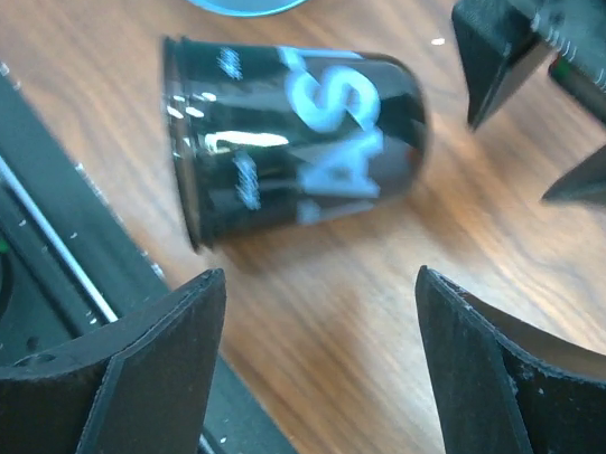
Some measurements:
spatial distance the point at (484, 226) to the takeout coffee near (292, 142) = 123 millimeters.
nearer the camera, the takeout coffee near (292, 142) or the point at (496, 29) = The point at (496, 29).
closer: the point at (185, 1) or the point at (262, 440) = The point at (262, 440).
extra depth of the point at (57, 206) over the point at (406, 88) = 61 millimeters.
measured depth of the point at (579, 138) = 229 millimeters.
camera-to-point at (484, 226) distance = 222 millimeters.
